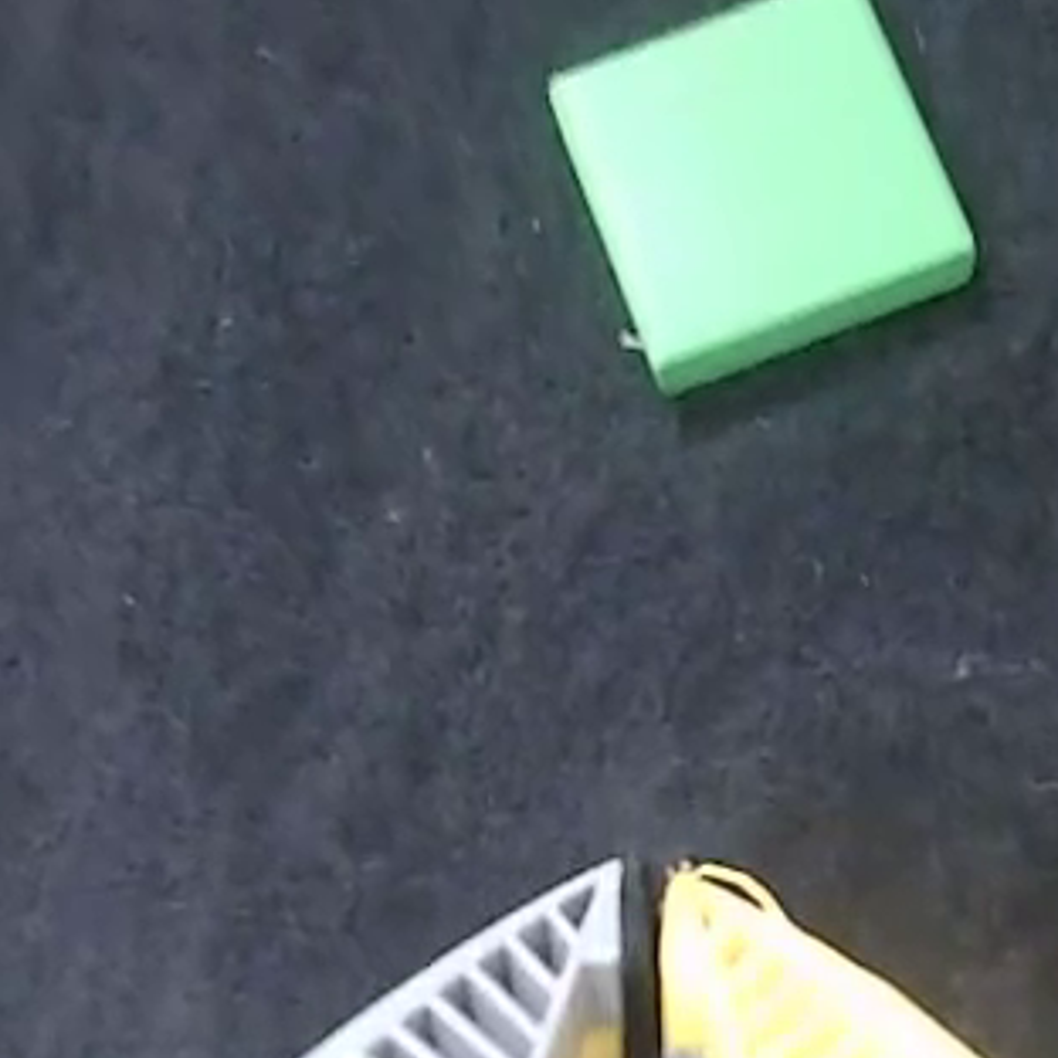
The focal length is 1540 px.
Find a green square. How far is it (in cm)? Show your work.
Location: (757, 181)
Endpoints: (698, 22), (819, 342)
Apparent size = √((819 − 698)² + (342 − 22)²) = 342 px
Physical size ≈ 3.6 cm
Depth = focal length × physical size ÷ apparent size = 1540 × 3.6 ÷ 342 = 16.2 cm
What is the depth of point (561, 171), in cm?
16.6
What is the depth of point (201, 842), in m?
0.157
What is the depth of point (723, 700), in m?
0.154
